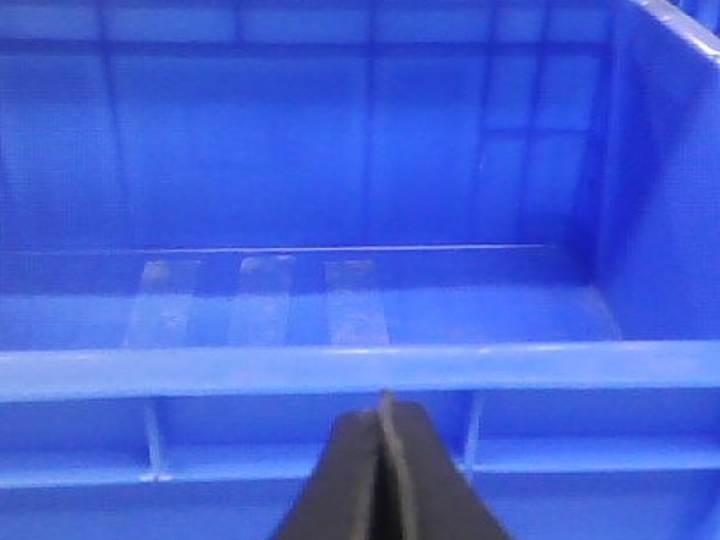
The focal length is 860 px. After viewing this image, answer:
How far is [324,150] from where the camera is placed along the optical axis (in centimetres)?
49.1

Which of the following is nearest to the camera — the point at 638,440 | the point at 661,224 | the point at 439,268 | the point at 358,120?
the point at 638,440

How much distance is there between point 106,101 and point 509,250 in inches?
9.86

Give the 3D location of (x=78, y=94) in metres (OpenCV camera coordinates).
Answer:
(-0.151, -0.094, 0.464)

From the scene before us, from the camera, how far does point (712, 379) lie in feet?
0.603

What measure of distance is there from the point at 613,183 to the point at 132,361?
0.351m

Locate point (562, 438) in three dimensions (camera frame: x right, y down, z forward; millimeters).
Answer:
(46, 38, 200)

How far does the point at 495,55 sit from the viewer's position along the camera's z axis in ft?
1.535

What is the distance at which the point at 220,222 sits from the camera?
511 mm

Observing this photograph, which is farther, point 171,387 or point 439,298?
point 439,298

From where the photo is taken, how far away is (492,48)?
0.466m

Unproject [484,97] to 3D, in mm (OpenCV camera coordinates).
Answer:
(70, -96, 481)

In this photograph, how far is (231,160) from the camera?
491 mm

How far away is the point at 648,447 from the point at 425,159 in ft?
1.039

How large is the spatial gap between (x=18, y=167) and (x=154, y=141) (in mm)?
77

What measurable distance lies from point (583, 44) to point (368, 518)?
42.7 centimetres

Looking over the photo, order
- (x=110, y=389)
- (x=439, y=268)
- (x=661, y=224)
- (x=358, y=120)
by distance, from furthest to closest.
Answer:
(x=439, y=268), (x=358, y=120), (x=661, y=224), (x=110, y=389)

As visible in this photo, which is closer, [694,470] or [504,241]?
[694,470]

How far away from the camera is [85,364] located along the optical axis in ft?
0.597

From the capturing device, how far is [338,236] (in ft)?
1.712

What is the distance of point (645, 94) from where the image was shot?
1.409ft

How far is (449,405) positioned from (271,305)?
297 millimetres

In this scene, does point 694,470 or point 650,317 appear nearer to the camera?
point 694,470
